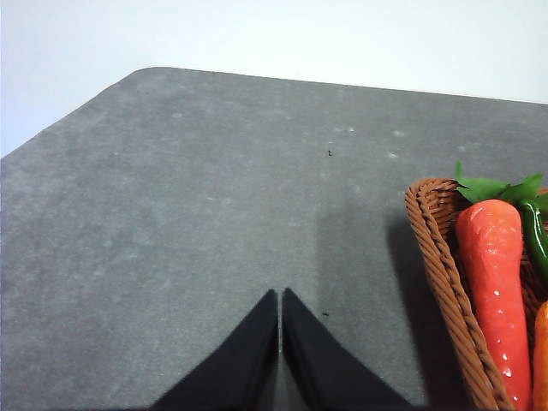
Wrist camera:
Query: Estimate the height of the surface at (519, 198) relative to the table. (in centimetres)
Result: 6.8
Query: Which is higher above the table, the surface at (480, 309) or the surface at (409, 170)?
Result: surface at (480, 309)
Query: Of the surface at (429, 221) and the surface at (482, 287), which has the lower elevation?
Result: surface at (482, 287)
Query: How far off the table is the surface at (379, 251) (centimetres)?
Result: 0.0
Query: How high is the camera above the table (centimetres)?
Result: 21.4
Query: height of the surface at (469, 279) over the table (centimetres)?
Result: 4.0
